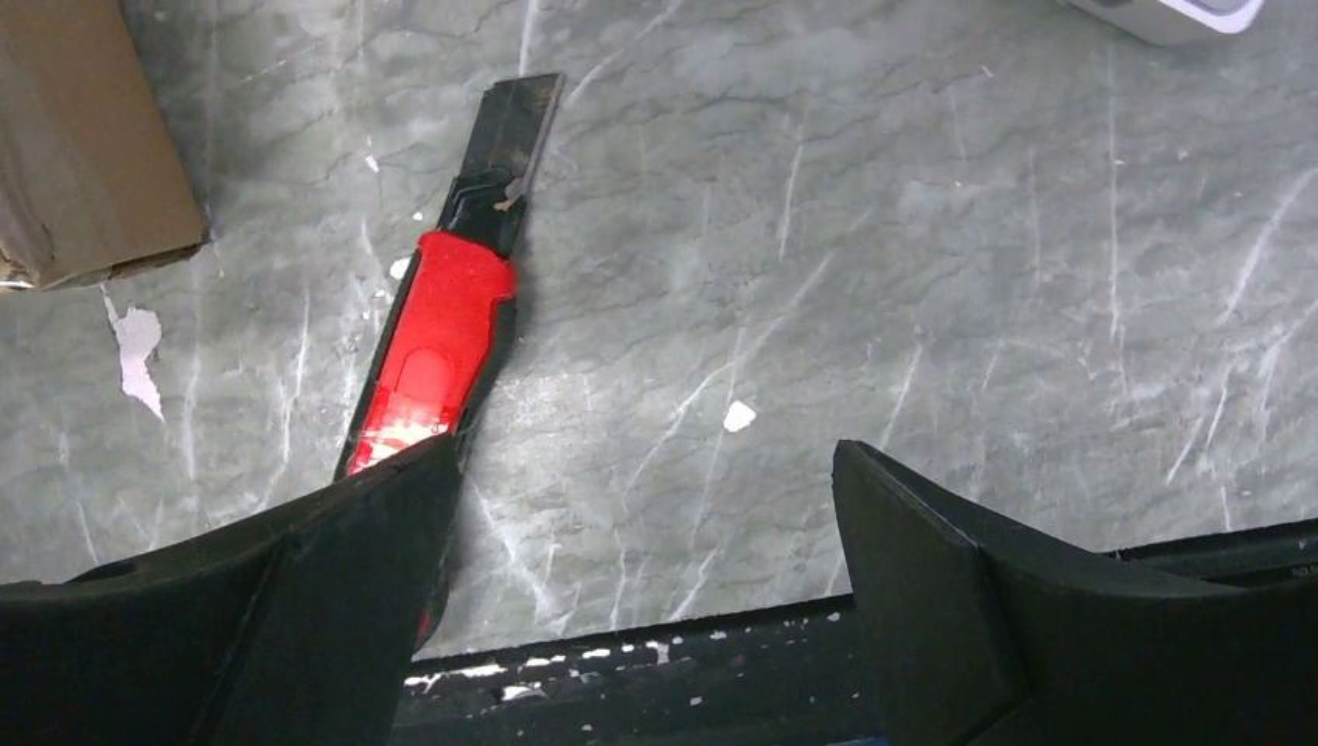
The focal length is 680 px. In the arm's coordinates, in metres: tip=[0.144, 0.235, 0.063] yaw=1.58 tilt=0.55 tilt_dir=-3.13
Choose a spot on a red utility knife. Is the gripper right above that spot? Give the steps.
Red utility knife: pixel (446, 341)
Spot straight below the gripper: (653, 373)
Offset right in the picture ≈ -0.054 m
Offset up in the picture ≈ 0.015 m
Picture right, in the arm's axes = (cos(yaw), sin(yaw)) = (cos(1.58), sin(1.58)) = (-0.009, 1.000)
Picture up, in the arm's axes = (-sin(yaw), cos(yaw)) = (-1.000, -0.009)
Move = offset right * picture right + offset up * picture up = -0.054 * (-0.009, 1.000) + 0.015 * (-1.000, -0.009) = (-0.015, -0.054) m
Goal = tip + move = (0.144, 0.235) + (-0.015, -0.054) = (0.129, 0.181) m
Length of the move = sqrt((-0.015)^2 + (-0.054)^2) = 0.056 m
Lined up (within 0.02 m)? 0.056 >= 0.02, so no
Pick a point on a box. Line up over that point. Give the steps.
Box: pixel (98, 202)
Spot straight below the gripper: (653, 373)
Offset right in the picture ≈ -0.119 m
Offset up in the picture ≈ 0.053 m
Picture right, in the arm's axes = (cos(yaw), sin(yaw)) = (cos(1.58), sin(1.58)) = (-0.009, 1.000)
Picture up, in the arm's axes = (-sin(yaw), cos(yaw)) = (-1.000, -0.009)
Move = offset right * picture right + offset up * picture up = -0.119 * (-0.009, 1.000) + 0.053 * (-1.000, -0.009) = (-0.052, -0.119) m
Goal = tip + move = (0.144, 0.235) + (-0.052, -0.119) = (0.092, 0.116) m
Length of the move = sqrt((-0.052)^2 + (-0.119)^2) = 0.130 m
Lined up before moving (within 0.02 m)? 0.130 >= 0.02, so no
